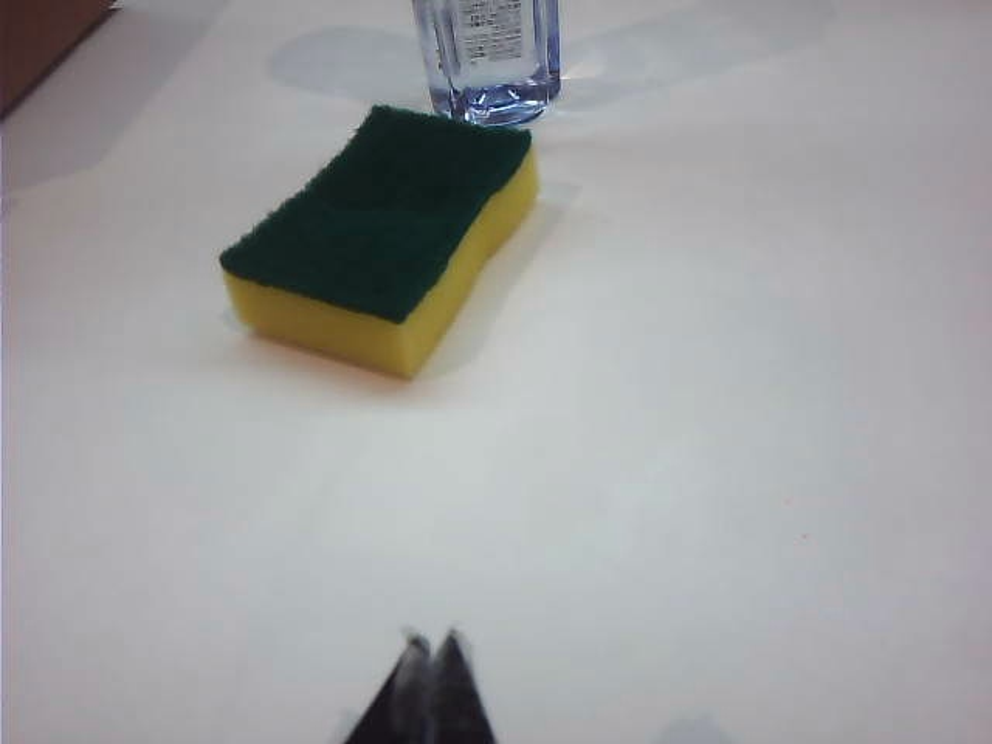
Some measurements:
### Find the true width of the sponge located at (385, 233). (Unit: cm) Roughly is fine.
7

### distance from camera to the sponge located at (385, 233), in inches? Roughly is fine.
9

